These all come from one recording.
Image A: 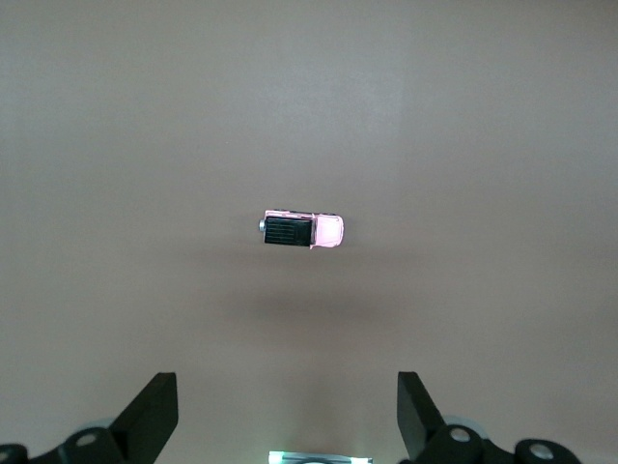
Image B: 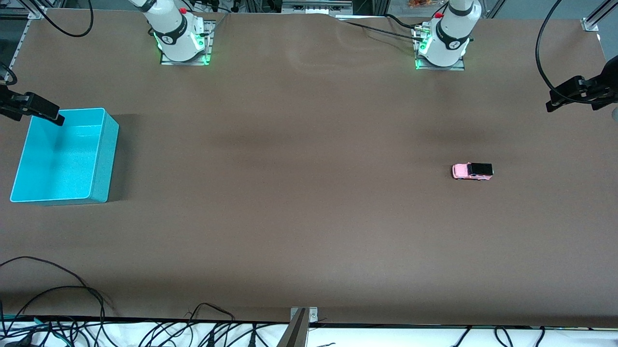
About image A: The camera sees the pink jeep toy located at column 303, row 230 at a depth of 22 inches.
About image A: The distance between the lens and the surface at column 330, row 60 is 22 inches.
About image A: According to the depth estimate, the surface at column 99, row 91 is 23 inches from the camera.
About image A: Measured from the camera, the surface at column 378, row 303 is 25 inches away.
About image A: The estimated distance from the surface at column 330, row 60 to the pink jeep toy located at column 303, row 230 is 10 inches.
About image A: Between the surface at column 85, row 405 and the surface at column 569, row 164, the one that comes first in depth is the surface at column 569, row 164.
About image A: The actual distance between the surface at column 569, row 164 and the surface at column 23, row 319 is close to 38 inches.
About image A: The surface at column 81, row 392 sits 27 inches from the camera.
